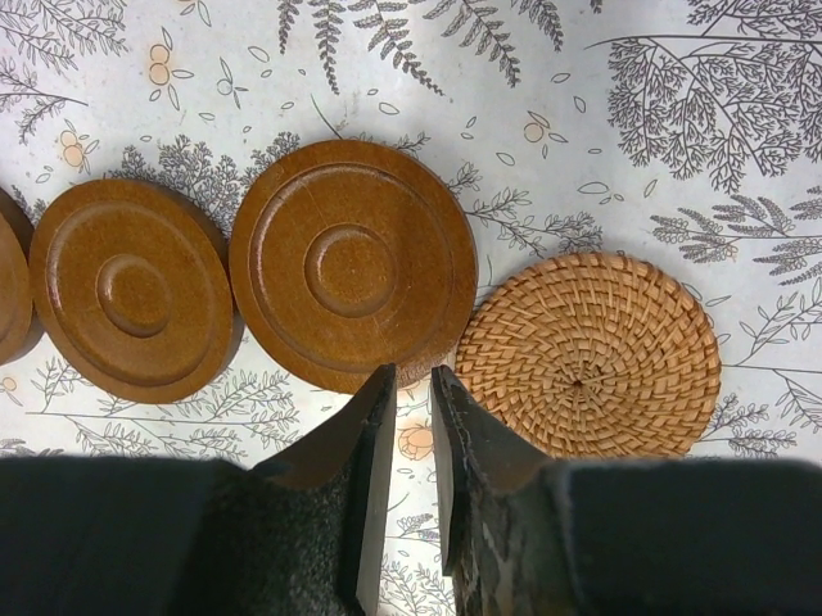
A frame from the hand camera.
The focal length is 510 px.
From the wrist camera, does the round dark-brown wooden coaster @ (16, 227) show up left or right of the gripper? Use a full sentence.
The round dark-brown wooden coaster @ (16, 227) is positioned to the gripper's left.
Along the gripper's axis, how far is the round dark-brown wooden coaster @ (16, 227) ahead of the jaws? Round it. Use a full sentence.
The fingertips would draw even with the round dark-brown wooden coaster @ (16, 227) after a forward move of 0.11 meters.
